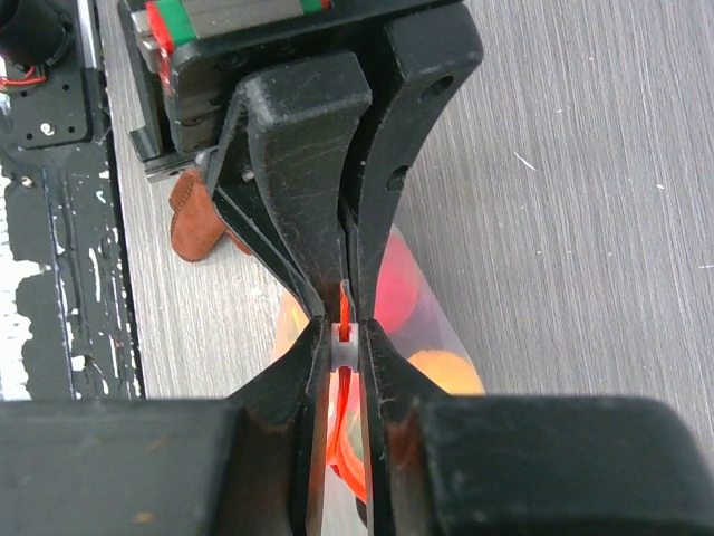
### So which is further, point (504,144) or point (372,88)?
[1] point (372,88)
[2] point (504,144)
2

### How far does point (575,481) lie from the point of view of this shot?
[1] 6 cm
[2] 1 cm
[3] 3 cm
3

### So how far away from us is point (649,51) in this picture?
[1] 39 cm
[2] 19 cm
1

